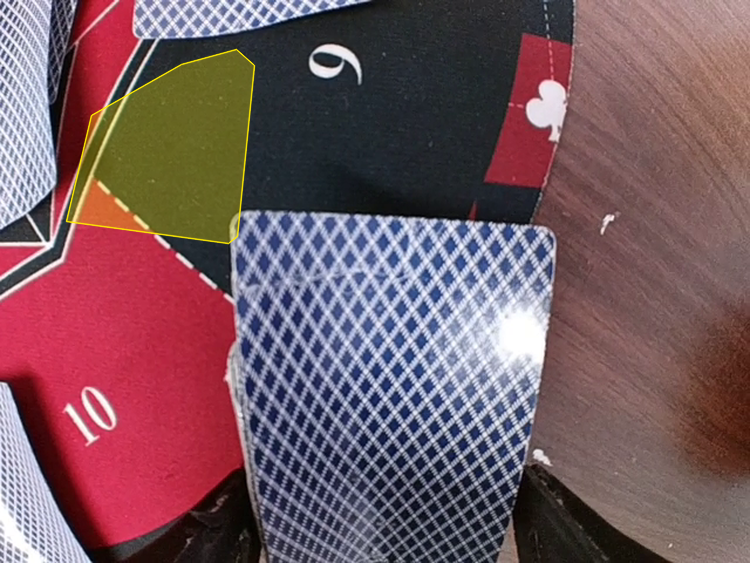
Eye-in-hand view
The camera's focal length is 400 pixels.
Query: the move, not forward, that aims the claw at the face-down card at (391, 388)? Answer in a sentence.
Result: You point straight at the face-down card at (391, 388) after moving 0.0 centimetres right and 4.3 centimetres up.
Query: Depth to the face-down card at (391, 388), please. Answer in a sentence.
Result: In this image, the depth of the face-down card at (391, 388) is roughly 6.7 centimetres.
